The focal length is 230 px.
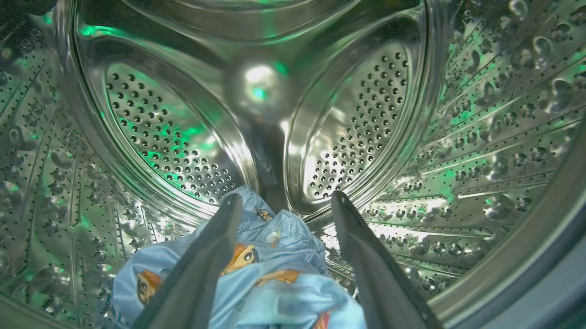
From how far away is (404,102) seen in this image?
1.165ft

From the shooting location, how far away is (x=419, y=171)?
1.086 ft

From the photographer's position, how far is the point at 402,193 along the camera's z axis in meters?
0.342

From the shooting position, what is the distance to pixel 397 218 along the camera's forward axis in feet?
1.067

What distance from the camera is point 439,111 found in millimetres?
317

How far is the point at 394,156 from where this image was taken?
37.6 centimetres

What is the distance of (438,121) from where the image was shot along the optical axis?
1.041 ft

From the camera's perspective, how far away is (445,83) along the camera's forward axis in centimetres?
30.7

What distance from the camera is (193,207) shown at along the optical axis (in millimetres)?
369
